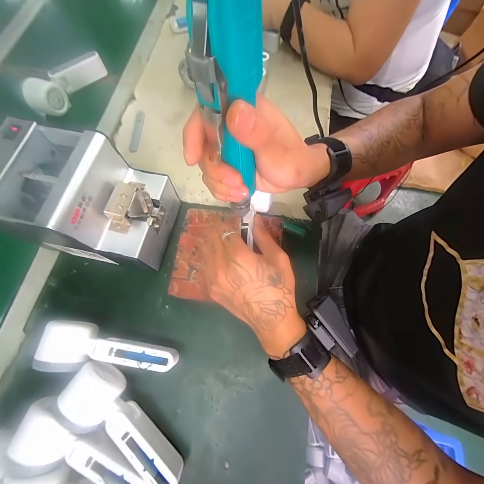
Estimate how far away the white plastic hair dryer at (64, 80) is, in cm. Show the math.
Edge pixels: (27, 104), (107, 70)
Physical size: about 17.4 cm
Size in the image = sqrt((107 - 27)^2 + (104 - 70)^2) = 87 px
Focal length: about 230 px
Distance = focal length * physical size / size in the image = 230 * 17.4 / 87 = 46.0 cm
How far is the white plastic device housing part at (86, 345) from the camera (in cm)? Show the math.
Edge pixels: (35, 351), (178, 352)
Physical size: about 18.1 cm
Size in the image = sqrt((178 - 35)^2 + (352 - 351)^2) = 143 px
Distance = focal length * physical size / size in the image = 230 * 18.1 / 143 = 29.1 cm
